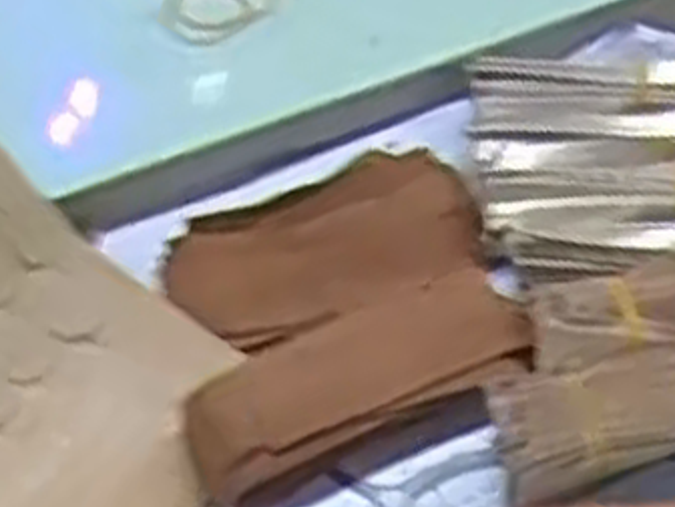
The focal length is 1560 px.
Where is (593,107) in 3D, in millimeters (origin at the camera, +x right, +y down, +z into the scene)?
(110, -62, 676)

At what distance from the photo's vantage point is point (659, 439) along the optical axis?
0.553 meters

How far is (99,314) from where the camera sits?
627 millimetres

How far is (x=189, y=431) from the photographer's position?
58.4 cm

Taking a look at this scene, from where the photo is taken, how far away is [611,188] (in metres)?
0.644

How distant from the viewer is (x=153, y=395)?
606 mm

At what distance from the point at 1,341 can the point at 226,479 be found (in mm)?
112

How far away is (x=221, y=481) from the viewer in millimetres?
570

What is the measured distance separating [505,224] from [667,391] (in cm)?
10.7

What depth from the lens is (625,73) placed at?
27.03 inches

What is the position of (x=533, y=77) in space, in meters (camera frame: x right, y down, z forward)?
(0.086, -0.076, 0.688)

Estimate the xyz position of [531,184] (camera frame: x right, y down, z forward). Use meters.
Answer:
(0.080, -0.028, 0.647)

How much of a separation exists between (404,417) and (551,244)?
0.095 m

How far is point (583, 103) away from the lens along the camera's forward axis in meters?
0.678

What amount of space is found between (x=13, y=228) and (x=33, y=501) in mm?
120

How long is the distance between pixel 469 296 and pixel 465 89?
0.423ft

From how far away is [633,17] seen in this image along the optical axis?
2.420 ft
